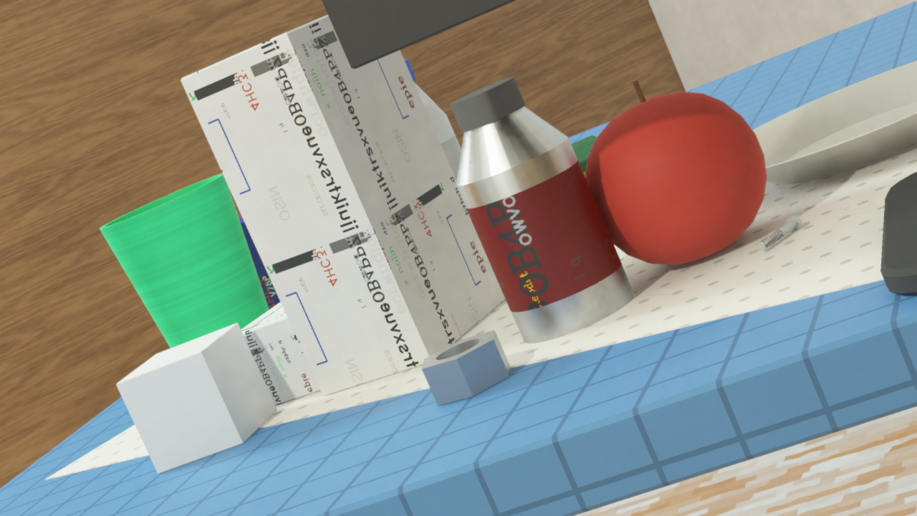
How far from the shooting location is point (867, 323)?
636 mm

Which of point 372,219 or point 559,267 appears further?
point 372,219

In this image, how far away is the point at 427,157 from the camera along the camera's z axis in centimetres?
93.6

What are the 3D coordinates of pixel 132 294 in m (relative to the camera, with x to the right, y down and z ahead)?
(-0.689, 0.078, 4.069)

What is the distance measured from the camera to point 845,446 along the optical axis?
110.04 inches

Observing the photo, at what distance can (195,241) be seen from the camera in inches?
40.67

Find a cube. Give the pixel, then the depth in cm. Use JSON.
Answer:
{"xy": [197, 398], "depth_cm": 88.8}

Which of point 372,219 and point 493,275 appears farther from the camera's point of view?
point 493,275

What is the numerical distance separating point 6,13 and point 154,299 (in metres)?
3.09

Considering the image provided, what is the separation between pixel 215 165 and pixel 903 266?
368.0cm

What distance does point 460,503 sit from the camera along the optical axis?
68.2cm

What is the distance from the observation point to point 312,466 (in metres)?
0.78

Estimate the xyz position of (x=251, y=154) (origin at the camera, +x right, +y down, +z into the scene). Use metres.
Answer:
(-0.096, -0.048, 0.889)

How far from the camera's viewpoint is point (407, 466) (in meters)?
0.71

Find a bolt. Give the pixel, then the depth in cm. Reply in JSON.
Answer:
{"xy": [781, 232], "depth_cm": 81.8}

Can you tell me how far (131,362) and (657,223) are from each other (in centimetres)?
331.7

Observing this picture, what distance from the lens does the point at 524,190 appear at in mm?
809

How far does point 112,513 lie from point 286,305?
0.13 meters
